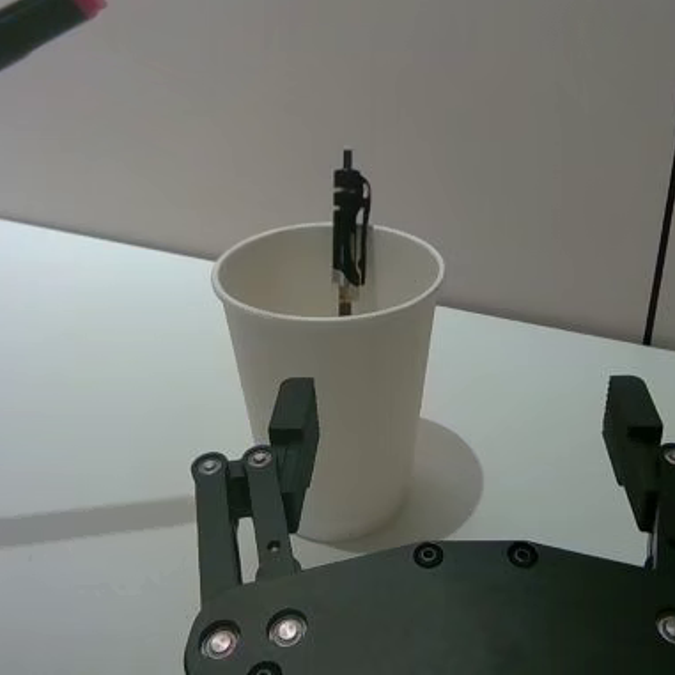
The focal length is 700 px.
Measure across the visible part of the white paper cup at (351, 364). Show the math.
Physical span ≈ 12.9 cm
Edge pixels: (314, 223), (392, 516)
Span in the image = √((392 - 314)² + (516 - 223)²) = 303 px
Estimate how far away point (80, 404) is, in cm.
37.0
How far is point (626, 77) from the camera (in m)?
0.38
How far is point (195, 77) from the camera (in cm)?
48.6
